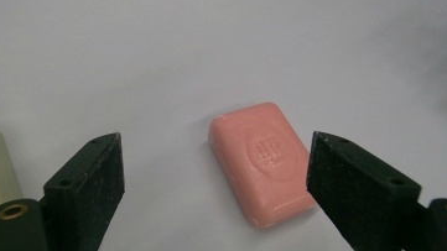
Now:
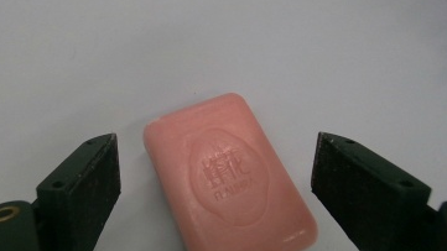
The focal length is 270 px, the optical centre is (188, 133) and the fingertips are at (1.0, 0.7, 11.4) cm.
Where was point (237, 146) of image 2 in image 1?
[276, 134]
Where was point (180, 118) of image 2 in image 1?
[237, 115]
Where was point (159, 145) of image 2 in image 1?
[224, 131]
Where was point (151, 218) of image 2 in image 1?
[212, 184]
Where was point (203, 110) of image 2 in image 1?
[252, 111]
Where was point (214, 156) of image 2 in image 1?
[262, 139]
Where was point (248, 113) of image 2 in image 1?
[280, 114]
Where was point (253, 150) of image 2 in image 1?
[286, 137]
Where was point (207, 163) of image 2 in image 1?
[258, 143]
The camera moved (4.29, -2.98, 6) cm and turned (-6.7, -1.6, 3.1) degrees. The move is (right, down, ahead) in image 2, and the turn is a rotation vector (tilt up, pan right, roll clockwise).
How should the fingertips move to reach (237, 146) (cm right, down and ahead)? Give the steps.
Same point in image 1: (276, 134)
Lens distortion: small
With the camera's turn undone = (276, 134) rotated by (6.7, 1.6, -3.1) degrees = (284, 97)
Shift in y = 97 − 146 = -49 px
Pixels from centre = 97 − 133 = -36 px
Depth = (focal length × move down − pixels from centre × move ahead) / shift = (270 × (-2.98) − (-36) × 6) / (-49) = (-804.6 − (-216)) / (-49) = -588.6 / (-49) = 12.0 cm
Right of the camera = (x − centre x) × depth / focal length = (237 − 188) × 12.0 / 270 = 2.2 cm
Down from the camera = (y − centre y) × depth / focal length = (146 − 133) × 12.0 / 270 = 0.6 cm
Offset = (right, down, depth) − fingertips = (2.2, 0.6, 12.0) − (1.0, 0.7, 11.4) = (1.2, -0.1, 0.6) cm
Between the fingers? maybe
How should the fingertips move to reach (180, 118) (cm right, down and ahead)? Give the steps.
Same point in image 1: (237, 115)
Lens distortion: small
With the camera's turn undone = (237, 115) rotated by (6.7, 1.6, -3.1) degrees = (244, 80)
Shift in x = 244 − 180 = 64 px
Pixels from centre = 244 − 188 = 56 px
Depth = (focal length × move right − pixels from centre × move ahead) / shift = (270 × 4.29 − 56 × 6) / 64 = (1158.3 − 336) / 64 = 822.3 / 64 = 12.8 cm
Right of the camera = (x − centre x) × depth / focal length = (180 − 188) × 12.8 / 270 = -0.4 cm
Down from the camera = (y − centre y) × depth / focal length = (118 − 133) × 12.8 / 270 = -0.7 cm
Offset = (right, down, depth) − fingertips = (-0.4, -0.7, 12.8) − (1.0, 0.7, 11.4) = (-1.4, -1.4, 1.4) cm
Between the fingers? no
